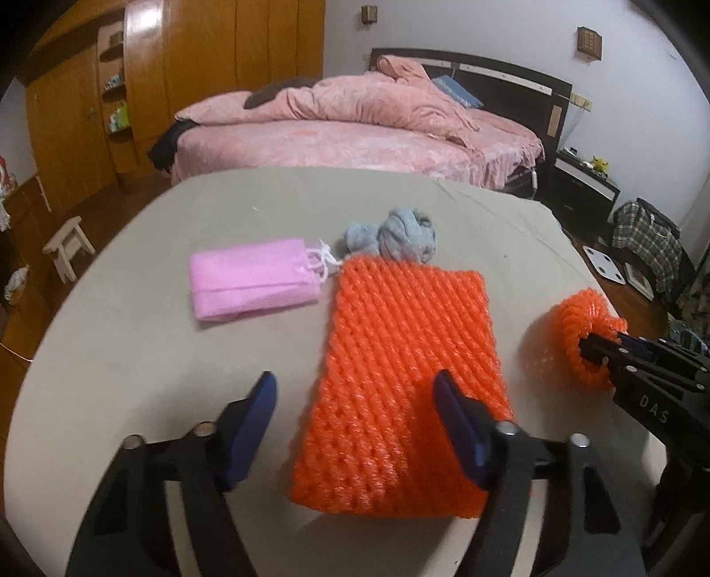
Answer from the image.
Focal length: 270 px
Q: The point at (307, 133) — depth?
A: 0.684m
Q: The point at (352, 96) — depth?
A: 0.770m
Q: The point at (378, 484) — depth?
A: 0.088m
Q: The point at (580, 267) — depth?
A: 0.227m
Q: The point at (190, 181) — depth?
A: 0.334m
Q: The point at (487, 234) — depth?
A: 0.246m
